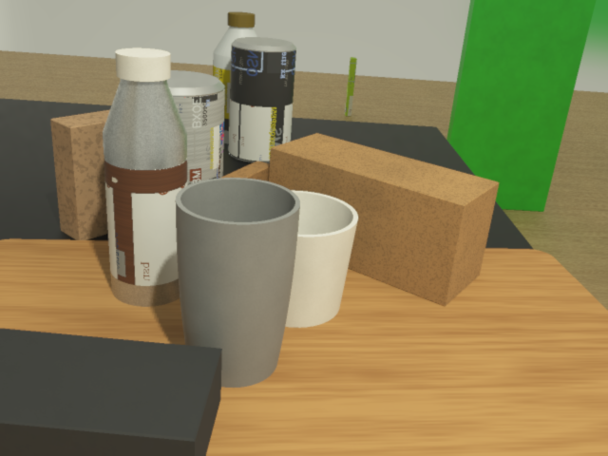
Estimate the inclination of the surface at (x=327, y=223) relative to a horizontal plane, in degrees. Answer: 85
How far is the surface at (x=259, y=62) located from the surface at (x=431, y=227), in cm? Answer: 29.2
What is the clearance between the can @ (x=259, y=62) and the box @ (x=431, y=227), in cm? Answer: 13.7
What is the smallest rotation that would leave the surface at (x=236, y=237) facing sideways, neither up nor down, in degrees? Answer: 0
